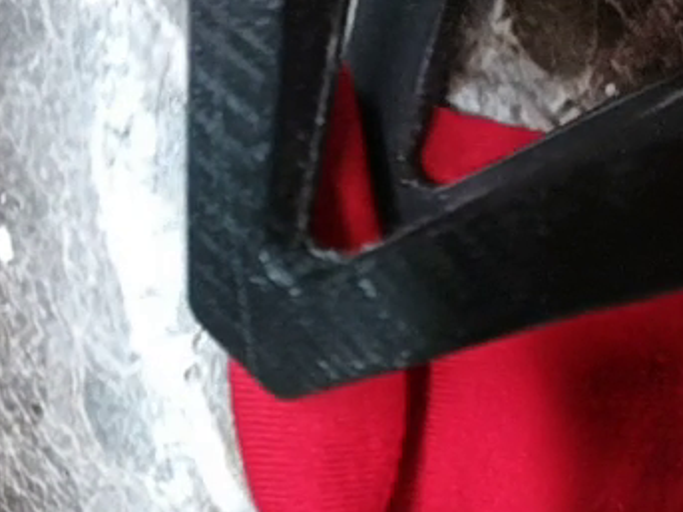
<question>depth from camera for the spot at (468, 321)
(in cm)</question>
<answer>5.1</answer>
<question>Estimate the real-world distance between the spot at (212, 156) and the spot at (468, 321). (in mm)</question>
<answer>25</answer>
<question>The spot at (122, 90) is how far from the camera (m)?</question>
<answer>0.095</answer>
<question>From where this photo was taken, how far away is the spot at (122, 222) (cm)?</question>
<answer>9.4</answer>
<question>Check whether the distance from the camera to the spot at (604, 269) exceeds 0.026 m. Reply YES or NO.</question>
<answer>YES</answer>
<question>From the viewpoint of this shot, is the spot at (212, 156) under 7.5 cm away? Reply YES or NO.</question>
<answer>YES</answer>
